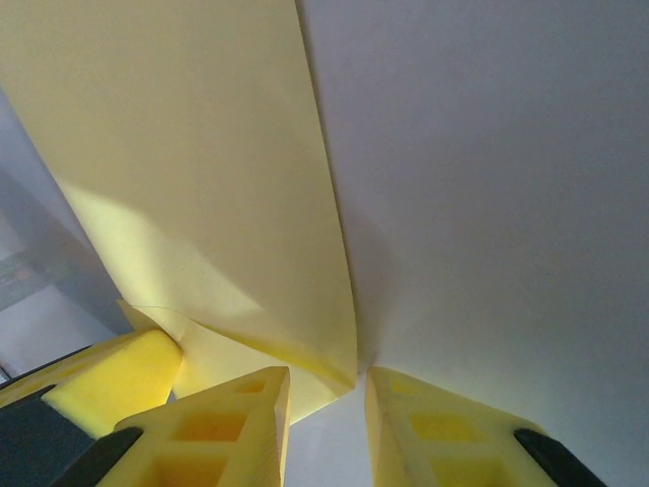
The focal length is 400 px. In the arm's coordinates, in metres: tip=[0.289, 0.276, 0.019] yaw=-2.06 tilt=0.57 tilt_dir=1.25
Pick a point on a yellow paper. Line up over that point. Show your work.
Yellow paper: pixel (167, 112)
Going straight down, the gripper lands at: (342, 366)
Gap right in the image ≈ -0.047 m
Gap up in the image ≈ 0.057 m
Image right, in the arm's axes = (cos(yaw), sin(yaw)) = (cos(-2.06), sin(-2.06)) = (-0.470, -0.883)
Image up, in the arm's axes = (-sin(yaw), cos(yaw)) = (0.883, -0.470)
Move = gap right × image right + gap up × image up = -0.047 × (-0.470, -0.883) + 0.057 × (0.883, -0.470) = (0.072, 0.015) m
New position = tip + move = (0.289, 0.276) + (0.072, 0.015) = (0.361, 0.291) m
Distance to move = √(0.072² + 0.015²) = 0.074 m
Lined up before the move (within 0.02 m)? 0.074 ≥ 0.02, so no
